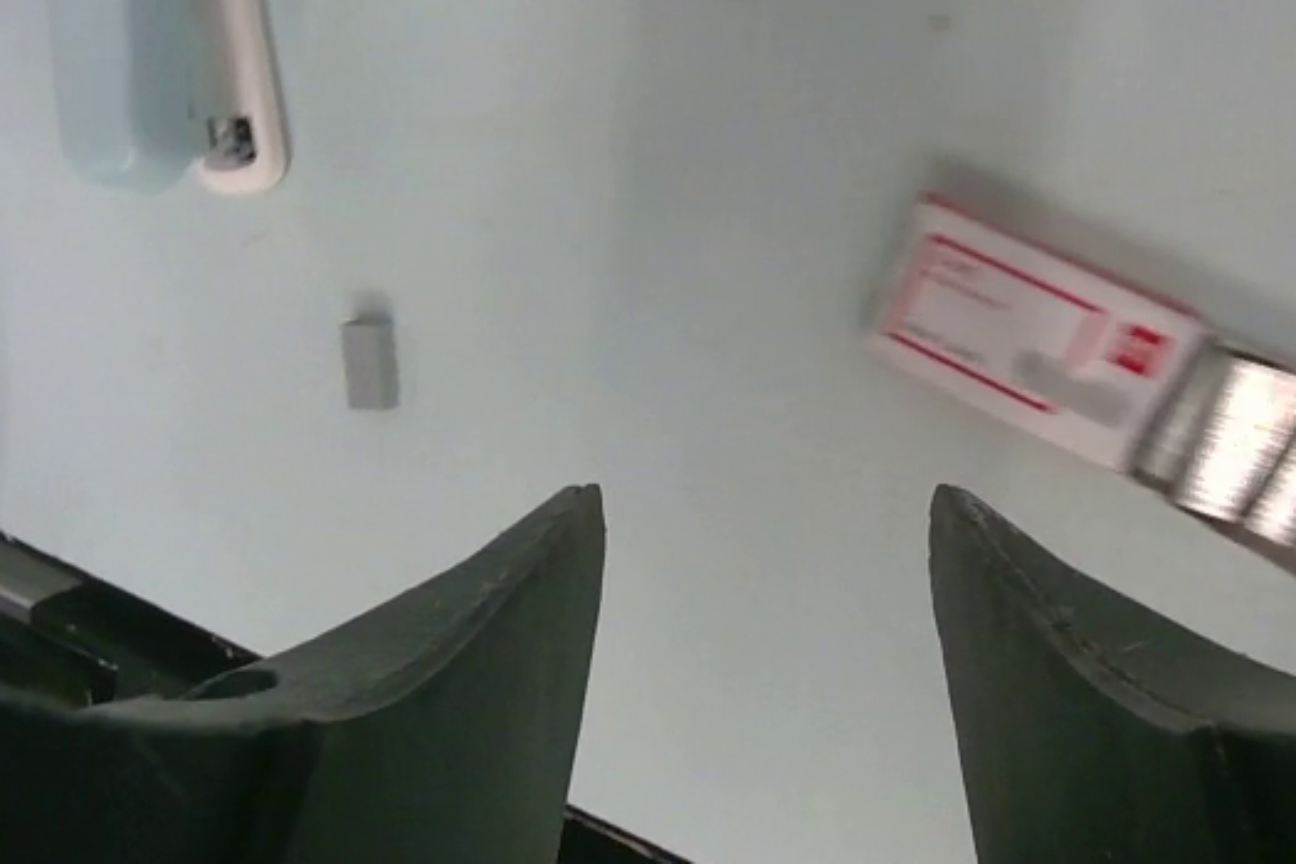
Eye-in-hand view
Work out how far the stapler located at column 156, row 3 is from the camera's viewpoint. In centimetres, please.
24.5 centimetres
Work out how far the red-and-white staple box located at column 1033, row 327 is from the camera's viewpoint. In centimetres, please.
21.4 centimetres
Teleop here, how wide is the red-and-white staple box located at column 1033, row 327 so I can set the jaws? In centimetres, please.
3.8 centimetres
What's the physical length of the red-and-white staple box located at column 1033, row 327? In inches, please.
2.7 inches
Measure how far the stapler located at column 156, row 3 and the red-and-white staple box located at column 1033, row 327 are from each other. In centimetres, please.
23.4 centimetres
